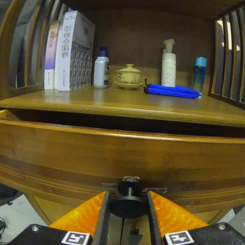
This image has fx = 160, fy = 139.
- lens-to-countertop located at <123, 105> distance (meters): 0.23
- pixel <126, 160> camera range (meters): 0.16
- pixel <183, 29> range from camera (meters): 0.44
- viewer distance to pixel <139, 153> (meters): 0.15
